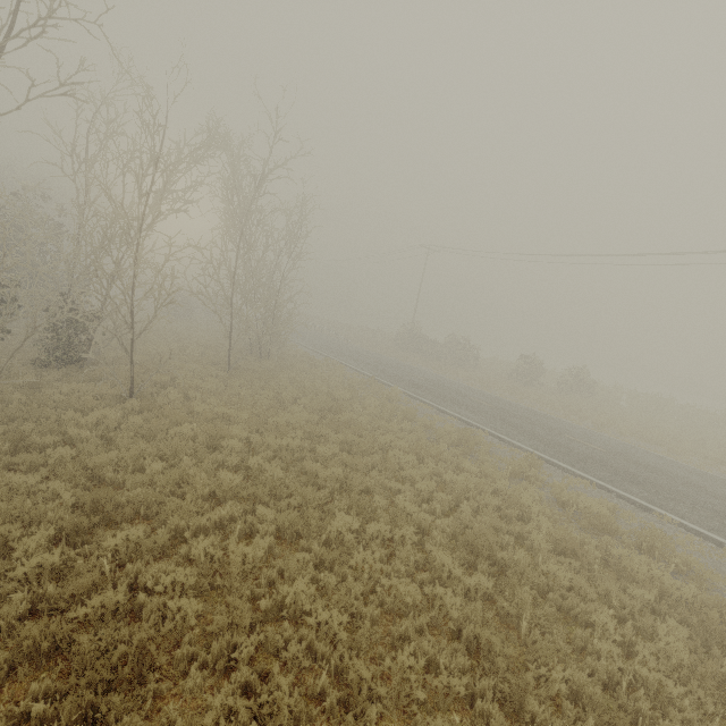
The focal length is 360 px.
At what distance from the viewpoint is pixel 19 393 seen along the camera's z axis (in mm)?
11094

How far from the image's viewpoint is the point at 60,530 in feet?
21.3

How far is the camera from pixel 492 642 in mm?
5180

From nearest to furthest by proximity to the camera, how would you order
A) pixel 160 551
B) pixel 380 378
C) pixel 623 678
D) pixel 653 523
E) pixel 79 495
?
pixel 623 678
pixel 160 551
pixel 79 495
pixel 653 523
pixel 380 378

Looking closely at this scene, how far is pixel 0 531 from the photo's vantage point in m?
5.55

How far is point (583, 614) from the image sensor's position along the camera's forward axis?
627 centimetres

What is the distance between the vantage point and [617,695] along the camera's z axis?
4988 millimetres

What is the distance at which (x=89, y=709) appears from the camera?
377 cm

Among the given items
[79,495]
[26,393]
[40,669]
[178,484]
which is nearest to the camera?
[40,669]

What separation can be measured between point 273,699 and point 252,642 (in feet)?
3.53

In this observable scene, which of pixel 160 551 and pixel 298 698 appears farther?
pixel 160 551

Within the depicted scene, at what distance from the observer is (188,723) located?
3.74 meters

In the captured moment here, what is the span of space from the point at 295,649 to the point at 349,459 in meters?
5.54

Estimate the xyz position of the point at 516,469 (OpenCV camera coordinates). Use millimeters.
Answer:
(4916, 3392, 11609)

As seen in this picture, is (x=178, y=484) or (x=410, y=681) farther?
(x=178, y=484)

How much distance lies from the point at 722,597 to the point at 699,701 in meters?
3.00

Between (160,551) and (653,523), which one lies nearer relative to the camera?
(160,551)

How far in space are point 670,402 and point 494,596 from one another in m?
30.1

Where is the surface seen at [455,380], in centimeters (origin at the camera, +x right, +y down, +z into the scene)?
(725, 138, 2847)

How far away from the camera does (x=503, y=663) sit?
4852 millimetres
